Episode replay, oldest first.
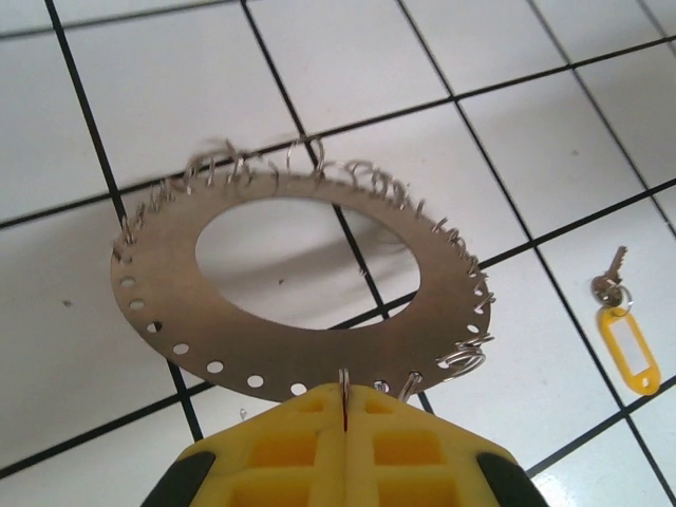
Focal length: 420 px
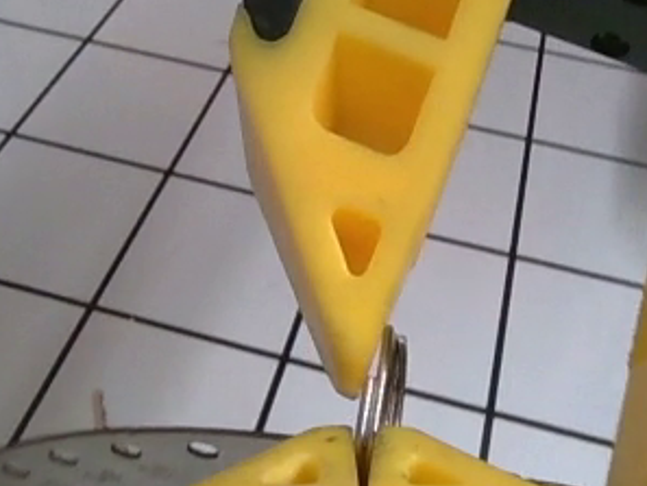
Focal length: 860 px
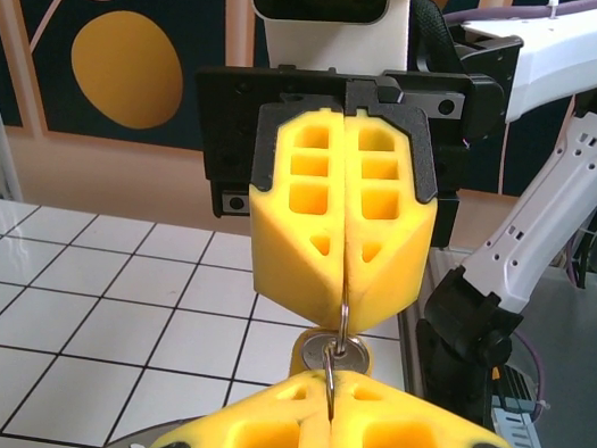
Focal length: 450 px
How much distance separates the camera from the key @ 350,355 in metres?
I'd say 0.110 m.
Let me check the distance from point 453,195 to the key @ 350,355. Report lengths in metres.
Best guess: 0.095 m.
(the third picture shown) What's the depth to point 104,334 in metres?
About 0.549 m from the camera.
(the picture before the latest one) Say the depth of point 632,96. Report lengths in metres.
Roughly 0.574 m from the viewpoint.
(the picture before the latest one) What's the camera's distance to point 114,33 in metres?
Looks like 0.582 m.
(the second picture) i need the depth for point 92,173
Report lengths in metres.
It's about 0.494 m away.
